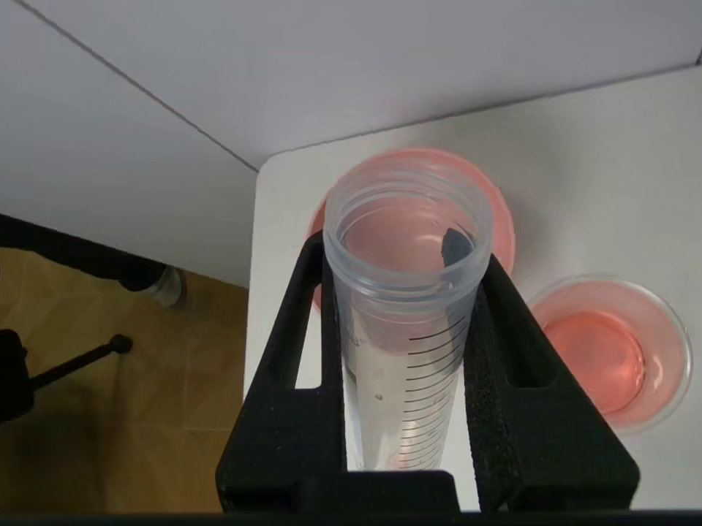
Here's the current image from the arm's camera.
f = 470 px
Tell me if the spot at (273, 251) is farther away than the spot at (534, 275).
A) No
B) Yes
B) Yes
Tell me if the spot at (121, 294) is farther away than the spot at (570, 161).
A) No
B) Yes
B) Yes
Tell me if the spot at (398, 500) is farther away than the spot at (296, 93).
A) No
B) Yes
A) No
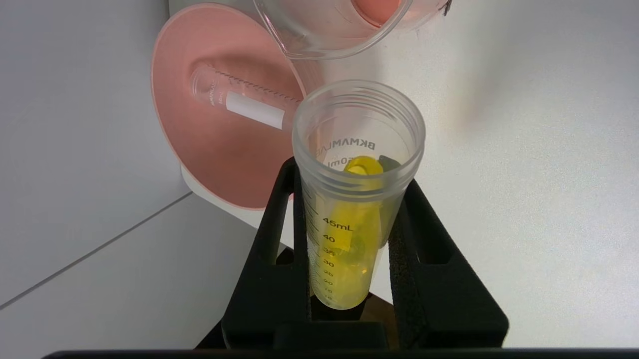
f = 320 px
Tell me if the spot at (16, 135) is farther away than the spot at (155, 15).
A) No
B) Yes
A) No
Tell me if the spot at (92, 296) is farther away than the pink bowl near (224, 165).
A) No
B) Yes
B) Yes
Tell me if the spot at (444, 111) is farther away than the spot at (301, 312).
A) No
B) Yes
B) Yes
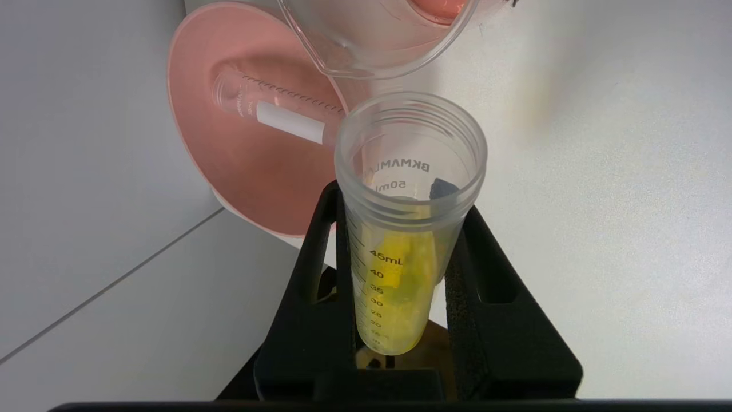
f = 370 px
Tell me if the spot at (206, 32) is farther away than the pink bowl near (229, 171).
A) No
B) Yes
A) No
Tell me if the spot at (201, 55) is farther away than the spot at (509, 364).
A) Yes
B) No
A) Yes
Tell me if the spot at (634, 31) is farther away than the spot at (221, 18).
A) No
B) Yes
A) No
